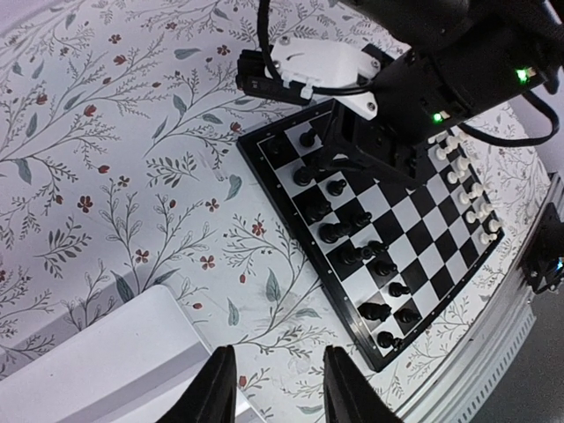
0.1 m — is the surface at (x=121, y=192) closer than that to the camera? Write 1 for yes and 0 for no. 0
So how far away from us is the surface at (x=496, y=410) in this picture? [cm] Around 30.8 cm.
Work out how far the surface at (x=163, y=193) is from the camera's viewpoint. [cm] I'd estimate 27.4 cm.
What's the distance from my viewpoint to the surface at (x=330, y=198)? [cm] 29.6 cm or so.
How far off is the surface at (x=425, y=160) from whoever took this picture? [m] Close to 0.194 m.
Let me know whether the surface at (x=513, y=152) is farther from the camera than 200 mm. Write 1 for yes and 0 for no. 1
